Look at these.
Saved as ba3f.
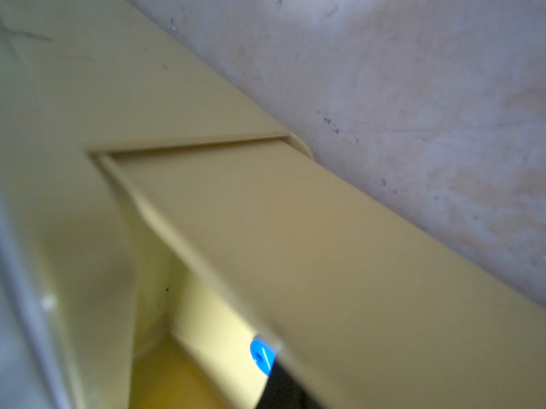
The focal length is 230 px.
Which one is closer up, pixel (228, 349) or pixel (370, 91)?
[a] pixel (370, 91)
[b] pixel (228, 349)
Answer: [a]
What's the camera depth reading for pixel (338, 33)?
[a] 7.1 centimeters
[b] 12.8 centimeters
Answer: [a]
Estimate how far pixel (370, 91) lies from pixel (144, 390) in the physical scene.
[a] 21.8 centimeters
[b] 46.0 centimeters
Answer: [a]
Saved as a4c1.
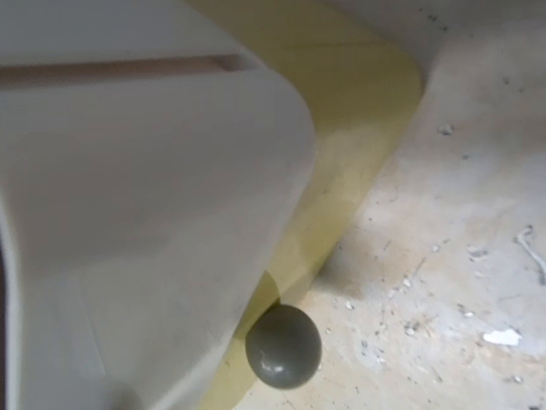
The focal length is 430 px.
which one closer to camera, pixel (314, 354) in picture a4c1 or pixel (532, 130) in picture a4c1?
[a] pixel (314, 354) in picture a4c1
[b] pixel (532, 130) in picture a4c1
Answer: [b]
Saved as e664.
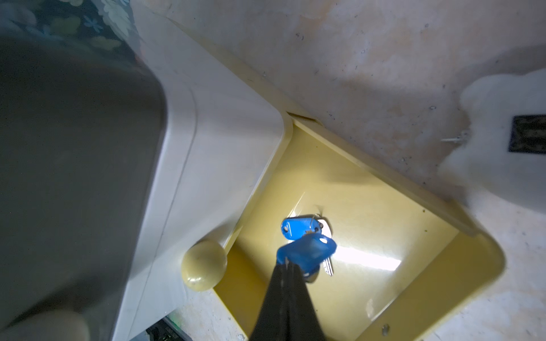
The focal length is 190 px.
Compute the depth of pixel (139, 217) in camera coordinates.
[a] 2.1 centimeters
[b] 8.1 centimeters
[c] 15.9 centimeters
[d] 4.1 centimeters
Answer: [b]
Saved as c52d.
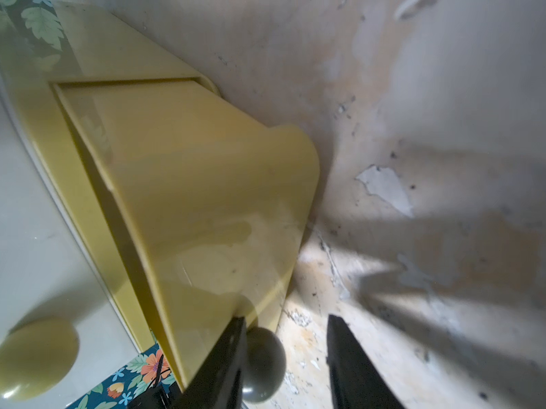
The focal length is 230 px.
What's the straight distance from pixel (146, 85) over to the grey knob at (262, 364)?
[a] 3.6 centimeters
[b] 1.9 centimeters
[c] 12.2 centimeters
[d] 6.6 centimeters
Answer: [c]
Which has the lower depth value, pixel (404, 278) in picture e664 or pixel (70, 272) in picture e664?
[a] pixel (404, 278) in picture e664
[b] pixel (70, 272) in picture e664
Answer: [b]
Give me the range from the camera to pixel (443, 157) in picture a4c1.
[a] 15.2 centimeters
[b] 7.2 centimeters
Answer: [a]
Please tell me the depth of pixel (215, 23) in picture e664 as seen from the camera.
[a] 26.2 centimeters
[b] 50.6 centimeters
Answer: [a]
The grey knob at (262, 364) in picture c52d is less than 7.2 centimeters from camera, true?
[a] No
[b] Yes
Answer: [a]
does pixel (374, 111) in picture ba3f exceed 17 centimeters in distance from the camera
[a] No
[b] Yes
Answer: [a]
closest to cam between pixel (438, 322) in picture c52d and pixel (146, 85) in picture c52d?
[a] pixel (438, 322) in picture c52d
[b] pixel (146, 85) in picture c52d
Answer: [a]
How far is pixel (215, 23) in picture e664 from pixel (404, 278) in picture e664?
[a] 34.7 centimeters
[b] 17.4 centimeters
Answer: [a]
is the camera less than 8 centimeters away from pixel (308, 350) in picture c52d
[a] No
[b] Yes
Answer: [a]
